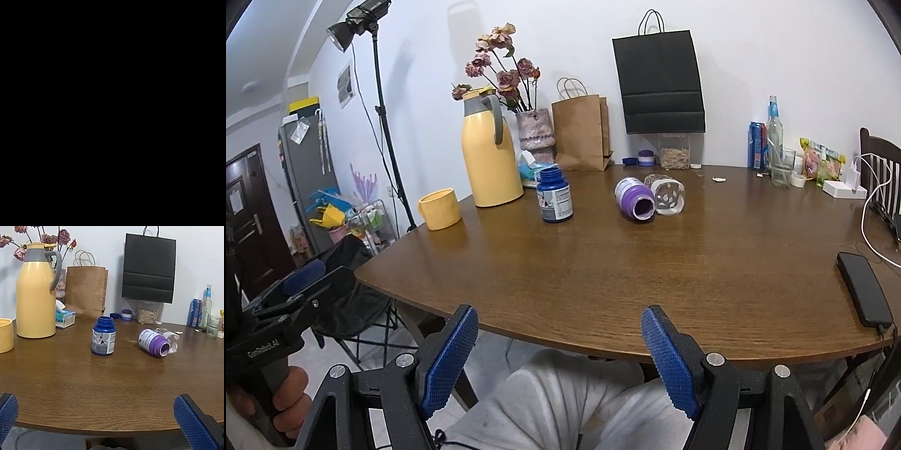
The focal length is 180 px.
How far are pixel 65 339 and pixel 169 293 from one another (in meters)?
0.54

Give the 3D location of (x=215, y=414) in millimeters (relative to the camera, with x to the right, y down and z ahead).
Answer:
(204, 144, 293)

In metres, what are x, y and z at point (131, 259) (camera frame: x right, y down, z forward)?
(0.099, -0.370, 0.808)

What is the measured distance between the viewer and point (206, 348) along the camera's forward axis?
677 millimetres

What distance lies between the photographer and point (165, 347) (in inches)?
20.46

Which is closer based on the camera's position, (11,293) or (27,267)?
(27,267)

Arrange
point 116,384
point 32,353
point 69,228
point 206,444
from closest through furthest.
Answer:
point 206,444
point 116,384
point 32,353
point 69,228

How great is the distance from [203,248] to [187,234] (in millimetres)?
124

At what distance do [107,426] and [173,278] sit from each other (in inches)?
29.91

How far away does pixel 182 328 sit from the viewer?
948 millimetres

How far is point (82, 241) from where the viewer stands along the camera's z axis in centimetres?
86.8

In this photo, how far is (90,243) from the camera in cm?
87.4

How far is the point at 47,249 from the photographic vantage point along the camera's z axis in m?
0.51

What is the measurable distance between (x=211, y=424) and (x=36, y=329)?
0.55 meters

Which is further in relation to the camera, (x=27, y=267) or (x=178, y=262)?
(x=178, y=262)

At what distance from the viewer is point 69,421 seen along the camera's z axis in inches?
9.98

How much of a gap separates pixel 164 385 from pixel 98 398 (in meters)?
0.16

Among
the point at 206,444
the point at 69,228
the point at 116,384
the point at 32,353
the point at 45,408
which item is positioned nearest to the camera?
the point at 206,444

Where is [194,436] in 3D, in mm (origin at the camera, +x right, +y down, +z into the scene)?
(44, 50, 79)

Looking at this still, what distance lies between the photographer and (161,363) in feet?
1.63

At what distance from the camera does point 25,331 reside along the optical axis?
53.6 centimetres

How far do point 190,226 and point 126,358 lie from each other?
903 millimetres

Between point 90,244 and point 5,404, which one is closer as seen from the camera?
point 5,404
